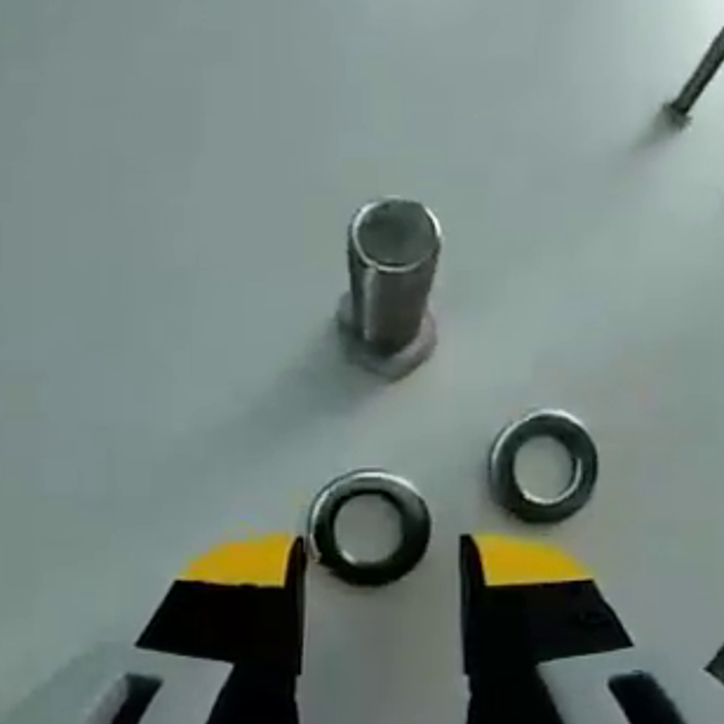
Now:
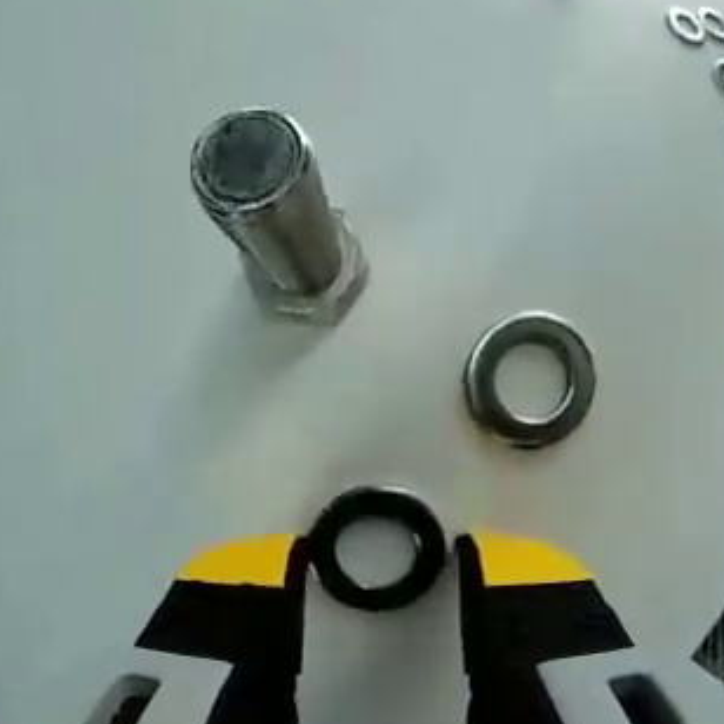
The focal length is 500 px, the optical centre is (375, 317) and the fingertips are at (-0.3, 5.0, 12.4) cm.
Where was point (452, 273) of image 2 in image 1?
[501, 364]
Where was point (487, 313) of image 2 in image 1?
[522, 403]
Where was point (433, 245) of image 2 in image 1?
[491, 338]
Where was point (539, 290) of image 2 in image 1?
[568, 393]
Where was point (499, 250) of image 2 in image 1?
[543, 354]
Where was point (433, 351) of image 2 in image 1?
[469, 423]
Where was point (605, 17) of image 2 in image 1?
[675, 176]
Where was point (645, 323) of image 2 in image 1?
[650, 443]
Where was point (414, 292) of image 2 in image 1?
[466, 371]
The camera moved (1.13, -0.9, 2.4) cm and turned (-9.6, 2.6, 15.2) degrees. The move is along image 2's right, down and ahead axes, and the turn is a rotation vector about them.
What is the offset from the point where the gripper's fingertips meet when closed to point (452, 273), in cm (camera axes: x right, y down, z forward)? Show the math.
In image 1: (501, 364)
Lens distortion: too large to triangulate
Estimated depth ≈ 13.3 cm
Right of the camera = (x - centre x) · depth / focal length = (452 - 375) · 13.3 / 500 = 2.0 cm
Down from the camera = (y - centre y) · depth / focal length = (273 - 317) · 13.3 / 500 = -1.2 cm
Offset = (right, down, depth) - fingertips = (2.0, -1.2, 13.3) - (-0.3, 5.0, 12.4) = (2.3, -6.2, 0.9) cm
If I closed now, would that point be between the fingertips? no
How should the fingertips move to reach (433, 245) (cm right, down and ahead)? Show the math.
In image 1: (491, 338)
Lens distortion: small
Without the rotation = (491, 338) rotated by (9.6, -2.6, -15.2) degrees = (459, 227)
Shift in x = 459 - 433 = 26 px
Pixels from centre = 459 - 375 = 84 px
Depth = (focal length · move right - pixels from centre · move ahead) / shift = (500 · 1.13 - 84 · 2.4) / 26 = (565 - 201.6) / 26 = 363.4 / 26 = 14.0 cm
Right of the camera = (x - centre x) · depth / focal length = (433 - 375) · 14.0 / 500 = 1.6 cm
Down from the camera = (y - centre y) · depth / focal length = (245 - 317) · 14.0 / 500 = -2.0 cm
Offset = (right, down, depth) - fingertips = (1.6, -2.0, 14.0) - (-0.3, 5.0, 12.4) = (1.9, -7.0, 1.6) cm
If I closed now, would that point be between the fingertips? no
